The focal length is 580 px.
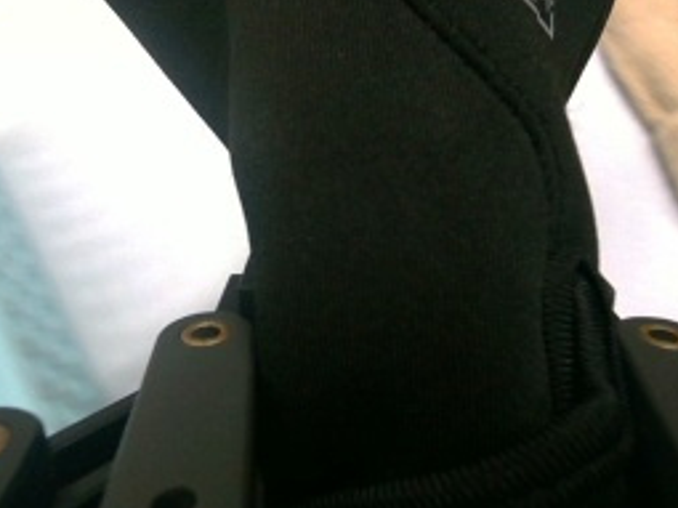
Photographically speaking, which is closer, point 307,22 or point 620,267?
point 307,22

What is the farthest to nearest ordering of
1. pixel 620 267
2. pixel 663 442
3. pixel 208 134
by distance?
pixel 208 134 → pixel 620 267 → pixel 663 442

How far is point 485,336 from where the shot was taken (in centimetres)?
6.8

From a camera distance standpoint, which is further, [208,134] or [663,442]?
[208,134]

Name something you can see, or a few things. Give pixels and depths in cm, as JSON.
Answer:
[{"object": "black glove", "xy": [405, 192], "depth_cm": 7.0}]

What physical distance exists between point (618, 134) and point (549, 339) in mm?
221

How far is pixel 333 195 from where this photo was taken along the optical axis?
0.234 ft

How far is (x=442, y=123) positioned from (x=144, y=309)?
7.46 inches

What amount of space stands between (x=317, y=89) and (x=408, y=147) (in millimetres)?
14

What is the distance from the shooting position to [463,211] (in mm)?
70

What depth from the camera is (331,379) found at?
7.1 cm

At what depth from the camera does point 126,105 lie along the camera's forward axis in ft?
0.898

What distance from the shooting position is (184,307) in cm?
23.4

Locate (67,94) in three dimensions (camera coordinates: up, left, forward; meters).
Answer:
(0.075, 0.127, 0.276)

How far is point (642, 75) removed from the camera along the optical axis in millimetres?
258

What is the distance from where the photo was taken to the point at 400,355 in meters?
0.069

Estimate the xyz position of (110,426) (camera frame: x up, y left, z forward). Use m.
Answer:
(-0.022, 0.029, 0.075)
